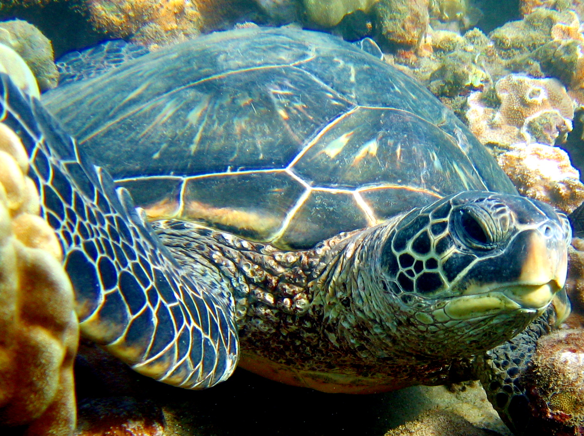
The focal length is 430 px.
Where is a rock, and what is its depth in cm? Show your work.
Pixel: (520, 111)
Edges: (466, 115), (573, 108)
Size in the image = sqrt((573 - 466)^2 + (115 - 108)^2) = 107 px
Physical size: about 18.0 cm
Distance = focal length * physical size / size in the image = 430 * 18.0 / 107 = 72.3 cm
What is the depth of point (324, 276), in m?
0.31
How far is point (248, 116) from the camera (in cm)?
35.7
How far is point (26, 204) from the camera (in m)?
0.16
